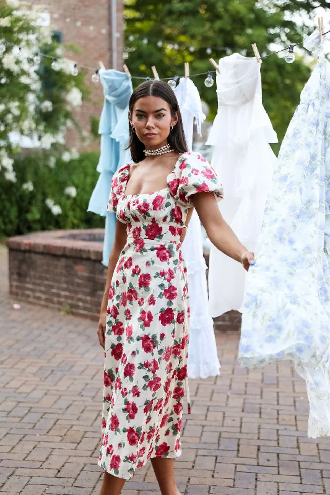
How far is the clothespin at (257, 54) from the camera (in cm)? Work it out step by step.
Edges: (253, 43), (260, 63)
Actual size ≈ 11.7 cm
Size in the image = √((260 − 253)² + (63 − 43)²) = 21 px
Focal length ≈ 690 px
Depth = focal length × actual size / size in the image = 690 × 11.7 / 21 = 384.4 cm
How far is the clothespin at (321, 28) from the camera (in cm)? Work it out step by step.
Edges: (320, 17), (321, 40)
Actual size ≈ 10.4 cm
Size in the image = √((321 − 320)² + (40 − 17)²) = 23 px
Depth = focal length × actual size / size in the image = 690 × 10.4 / 23 = 312.0 cm
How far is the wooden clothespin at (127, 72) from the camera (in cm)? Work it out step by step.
Edges: (123, 64), (130, 78)
Actual size ≈ 11.4 cm
Size in the image = √((130 − 123)² + (78 − 64)²) = 16 px
Depth = focal length × actual size / size in the image = 690 × 11.4 / 16 = 491.6 cm
